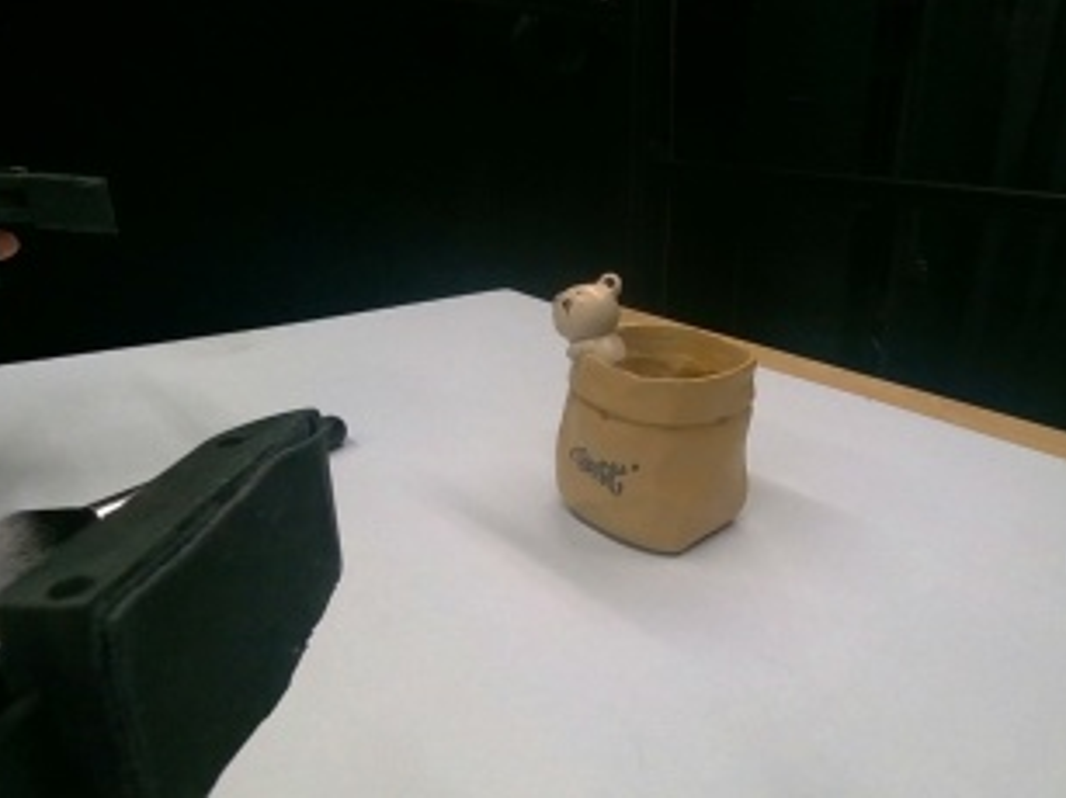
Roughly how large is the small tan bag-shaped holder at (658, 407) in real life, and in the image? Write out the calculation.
Physical size ≈ 10.0 cm
Edge pixels: (645, 544), (662, 323)
Size in the image = √((662 - 645)² + (544 - 323)²) = 222 px
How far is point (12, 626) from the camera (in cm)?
5.4
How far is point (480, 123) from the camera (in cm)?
134.3
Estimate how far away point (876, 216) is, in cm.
157.2
